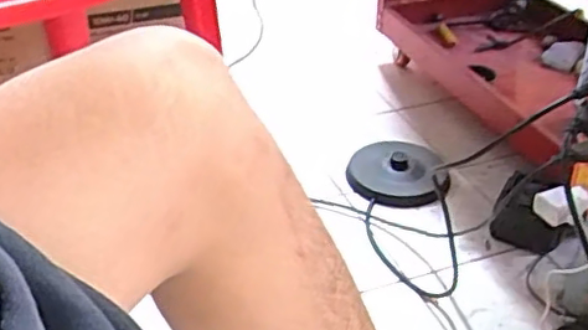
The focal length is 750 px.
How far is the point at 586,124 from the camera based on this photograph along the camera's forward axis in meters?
0.803

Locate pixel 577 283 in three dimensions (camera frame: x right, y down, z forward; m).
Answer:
(0.376, 0.157, 0.986)

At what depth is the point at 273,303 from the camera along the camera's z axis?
1.503 ft

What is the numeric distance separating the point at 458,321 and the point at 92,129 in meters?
0.749

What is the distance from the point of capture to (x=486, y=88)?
1.433 meters

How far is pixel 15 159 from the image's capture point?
333mm

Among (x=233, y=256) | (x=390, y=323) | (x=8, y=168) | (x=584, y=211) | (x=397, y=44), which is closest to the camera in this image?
(x=8, y=168)

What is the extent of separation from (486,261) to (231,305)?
0.736m

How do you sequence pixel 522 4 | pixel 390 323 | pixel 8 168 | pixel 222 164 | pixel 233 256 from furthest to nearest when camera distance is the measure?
1. pixel 522 4
2. pixel 390 323
3. pixel 233 256
4. pixel 222 164
5. pixel 8 168

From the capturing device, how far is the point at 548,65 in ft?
5.306

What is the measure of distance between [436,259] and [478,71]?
20.05 inches

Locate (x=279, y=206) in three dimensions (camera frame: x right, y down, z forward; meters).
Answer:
(-0.008, 0.024, 0.436)

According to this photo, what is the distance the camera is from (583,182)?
0.858 meters

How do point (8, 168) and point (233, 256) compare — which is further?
point (233, 256)

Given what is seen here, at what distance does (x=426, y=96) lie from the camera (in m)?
1.601

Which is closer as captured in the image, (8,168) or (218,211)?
(8,168)

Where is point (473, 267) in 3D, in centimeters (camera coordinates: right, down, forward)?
(25.9, 14.8, 107.8)

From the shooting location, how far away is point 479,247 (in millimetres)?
1127

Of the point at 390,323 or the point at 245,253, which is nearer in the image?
the point at 245,253

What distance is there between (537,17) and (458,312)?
3.325 ft

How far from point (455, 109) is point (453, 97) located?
0.048 meters

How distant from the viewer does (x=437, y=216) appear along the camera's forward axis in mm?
1158

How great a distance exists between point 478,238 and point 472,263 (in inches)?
2.55
